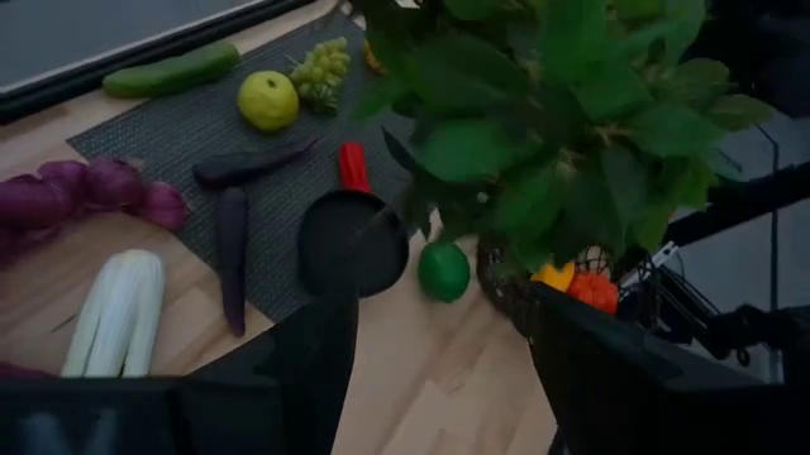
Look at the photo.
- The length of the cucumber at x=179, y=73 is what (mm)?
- 164 millimeters.
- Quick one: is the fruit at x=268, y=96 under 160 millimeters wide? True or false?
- True.
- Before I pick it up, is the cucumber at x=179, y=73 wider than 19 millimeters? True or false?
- True.
